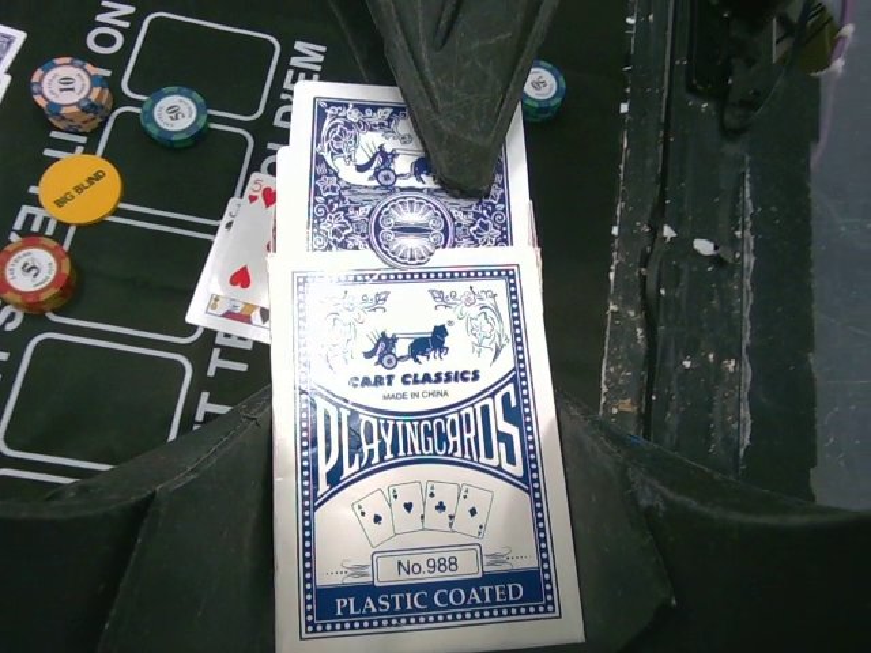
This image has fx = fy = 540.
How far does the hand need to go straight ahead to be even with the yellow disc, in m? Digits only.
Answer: 0.198
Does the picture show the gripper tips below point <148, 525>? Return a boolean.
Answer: False
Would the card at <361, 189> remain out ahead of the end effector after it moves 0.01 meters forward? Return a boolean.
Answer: True
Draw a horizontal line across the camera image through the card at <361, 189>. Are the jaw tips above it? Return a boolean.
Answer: False
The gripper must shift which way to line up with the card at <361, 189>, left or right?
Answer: left
